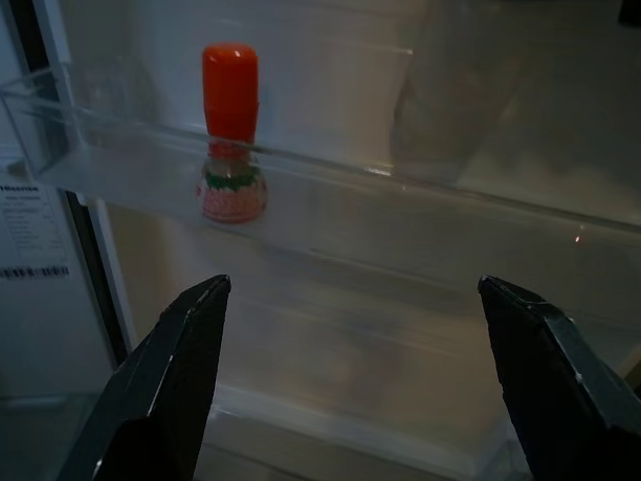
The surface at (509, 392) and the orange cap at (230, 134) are 0.180 m apart.
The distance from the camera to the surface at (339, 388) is 0.482 m.
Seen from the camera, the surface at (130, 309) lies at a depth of 0.423 m.
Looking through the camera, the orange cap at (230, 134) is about 0.219 m away.
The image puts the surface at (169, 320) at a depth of 0.082 m.
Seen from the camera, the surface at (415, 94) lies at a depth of 0.278 m.
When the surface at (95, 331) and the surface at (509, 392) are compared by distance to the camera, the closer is the surface at (509, 392).
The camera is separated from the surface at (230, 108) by 0.210 m.
